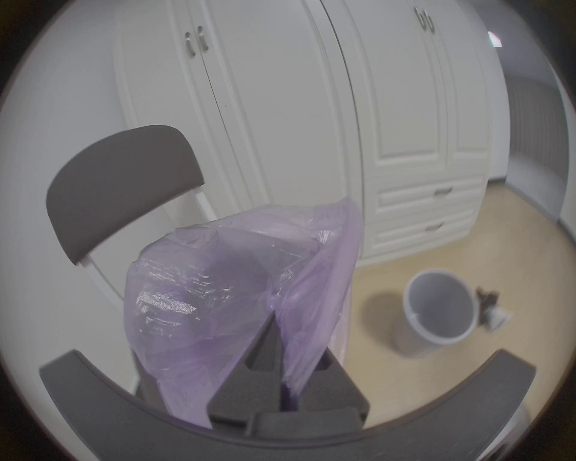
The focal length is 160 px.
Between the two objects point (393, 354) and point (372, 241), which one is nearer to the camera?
point (393, 354)

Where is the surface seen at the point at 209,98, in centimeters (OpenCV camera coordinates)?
(-24.0, -40.7, 35.3)

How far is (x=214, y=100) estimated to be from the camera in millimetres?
359

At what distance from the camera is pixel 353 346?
1.485 feet

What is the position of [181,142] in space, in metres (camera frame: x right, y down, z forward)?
(-0.276, -0.230, 0.319)

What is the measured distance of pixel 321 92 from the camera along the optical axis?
349mm

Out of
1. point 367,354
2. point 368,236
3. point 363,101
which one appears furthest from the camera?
point 368,236

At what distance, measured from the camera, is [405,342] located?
12.89 inches

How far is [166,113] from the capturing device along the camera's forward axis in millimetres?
361

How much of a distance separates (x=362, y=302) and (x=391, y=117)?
2.304ft

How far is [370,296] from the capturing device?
1.972 feet

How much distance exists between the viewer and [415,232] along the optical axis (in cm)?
60.8

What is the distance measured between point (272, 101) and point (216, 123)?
0.18 metres

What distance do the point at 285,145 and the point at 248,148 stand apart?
115 mm

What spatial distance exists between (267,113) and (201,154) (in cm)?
25.6

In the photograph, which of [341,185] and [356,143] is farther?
[341,185]

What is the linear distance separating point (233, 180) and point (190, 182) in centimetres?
17.1

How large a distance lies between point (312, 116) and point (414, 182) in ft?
1.48

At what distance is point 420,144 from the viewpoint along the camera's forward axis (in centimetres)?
40.4

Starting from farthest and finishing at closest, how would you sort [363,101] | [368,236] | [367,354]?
[368,236], [367,354], [363,101]

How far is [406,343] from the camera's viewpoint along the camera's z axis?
0.33 metres

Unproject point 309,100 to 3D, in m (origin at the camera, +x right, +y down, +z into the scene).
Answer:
(0.061, -0.376, 0.366)

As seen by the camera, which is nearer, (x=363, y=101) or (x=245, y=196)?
(x=363, y=101)
